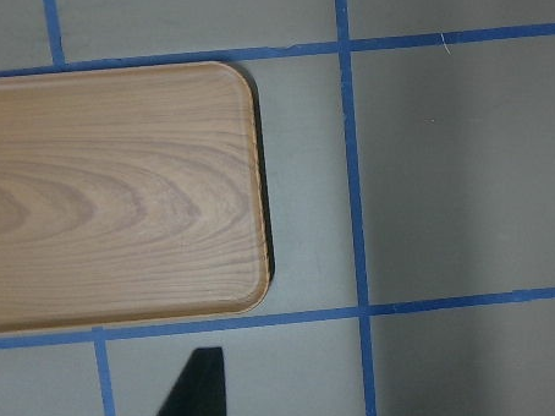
Relative to the jaws, the side-to-side position of the tray at [108, 185] is 228 mm left.
In the pointing direction, the distance still to close between the jaws and the tray at [108, 185] is 339 mm.
